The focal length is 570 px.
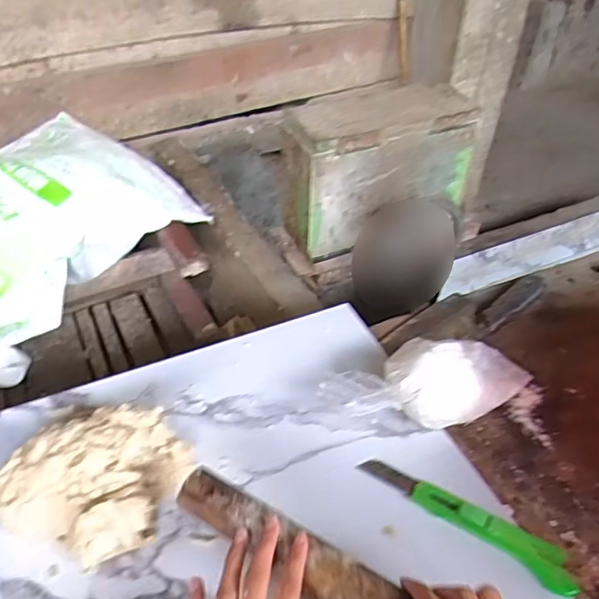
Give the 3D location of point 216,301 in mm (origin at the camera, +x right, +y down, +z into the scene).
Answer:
(-189, 4, 1291)

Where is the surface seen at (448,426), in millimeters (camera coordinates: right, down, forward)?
(149, 127, 567)

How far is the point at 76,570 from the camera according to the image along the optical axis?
1.526 ft

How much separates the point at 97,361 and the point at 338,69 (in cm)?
120.1

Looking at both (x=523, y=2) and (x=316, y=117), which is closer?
(x=316, y=117)

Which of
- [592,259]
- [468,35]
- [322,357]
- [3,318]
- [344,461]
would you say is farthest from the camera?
[468,35]

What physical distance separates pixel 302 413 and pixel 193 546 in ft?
0.54

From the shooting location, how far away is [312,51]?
67.08 inches

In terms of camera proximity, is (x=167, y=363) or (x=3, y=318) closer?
(x=167, y=363)

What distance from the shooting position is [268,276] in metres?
1.09

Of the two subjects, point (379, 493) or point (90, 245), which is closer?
point (379, 493)

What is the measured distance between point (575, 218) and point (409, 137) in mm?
1353

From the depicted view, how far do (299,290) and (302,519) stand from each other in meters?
0.60

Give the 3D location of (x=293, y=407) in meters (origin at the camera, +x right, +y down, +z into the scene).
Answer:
(-0.007, 0.111, 0.585)

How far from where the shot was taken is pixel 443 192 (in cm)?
109.1

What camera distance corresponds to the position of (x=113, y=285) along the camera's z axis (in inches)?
45.62

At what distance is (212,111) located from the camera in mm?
1662

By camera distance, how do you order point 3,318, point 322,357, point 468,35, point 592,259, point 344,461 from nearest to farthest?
point 344,461
point 322,357
point 592,259
point 3,318
point 468,35

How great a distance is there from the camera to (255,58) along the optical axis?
1.62 metres

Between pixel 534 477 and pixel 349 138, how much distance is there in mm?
595

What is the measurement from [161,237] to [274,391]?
56.4cm

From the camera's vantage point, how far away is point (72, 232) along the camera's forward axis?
968 mm

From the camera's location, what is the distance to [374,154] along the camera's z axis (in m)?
0.97
